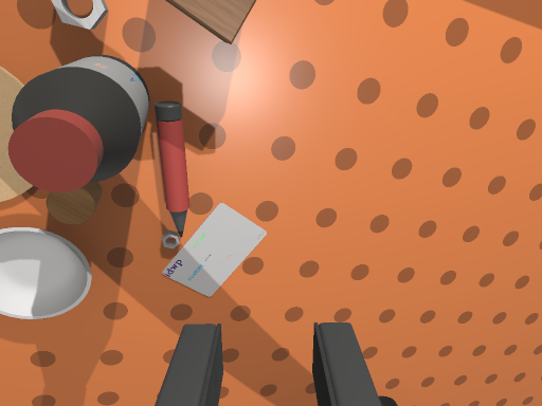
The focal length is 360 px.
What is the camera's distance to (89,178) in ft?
0.47

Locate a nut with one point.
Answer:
(173, 243)

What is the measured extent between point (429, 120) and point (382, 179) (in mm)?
64

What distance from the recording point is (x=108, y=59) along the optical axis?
215 mm

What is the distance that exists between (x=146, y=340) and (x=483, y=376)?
0.48m

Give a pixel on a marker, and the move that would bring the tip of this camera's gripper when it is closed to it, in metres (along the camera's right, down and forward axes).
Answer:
(173, 161), offset (-0.069, -0.079, 0.135)

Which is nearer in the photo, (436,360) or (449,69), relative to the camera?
(449,69)

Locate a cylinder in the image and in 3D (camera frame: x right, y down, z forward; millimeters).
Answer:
(74, 204), at (-134, 1, 244)

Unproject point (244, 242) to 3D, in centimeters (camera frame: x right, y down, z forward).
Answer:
(-2.4, 3.6, 32.2)

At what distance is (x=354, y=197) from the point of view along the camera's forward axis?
329 mm

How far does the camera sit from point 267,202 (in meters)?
0.31

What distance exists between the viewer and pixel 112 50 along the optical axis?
0.23 metres

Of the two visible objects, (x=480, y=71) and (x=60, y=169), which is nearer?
(x=60, y=169)

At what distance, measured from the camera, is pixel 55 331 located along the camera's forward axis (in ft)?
1.04

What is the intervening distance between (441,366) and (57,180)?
52.1 centimetres

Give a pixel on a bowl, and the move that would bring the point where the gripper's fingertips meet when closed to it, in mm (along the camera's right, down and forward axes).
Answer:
(40, 274), offset (-183, 8, 164)

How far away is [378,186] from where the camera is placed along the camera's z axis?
1.083 feet

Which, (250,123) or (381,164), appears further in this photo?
(381,164)

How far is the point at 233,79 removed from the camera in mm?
259

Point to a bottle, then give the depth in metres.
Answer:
(78, 123), 0.137 metres

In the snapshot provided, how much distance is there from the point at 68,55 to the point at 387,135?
24.7 centimetres

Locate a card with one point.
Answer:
(215, 251)

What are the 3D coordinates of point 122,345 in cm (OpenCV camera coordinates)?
(-14.2, 13.6, 34.2)
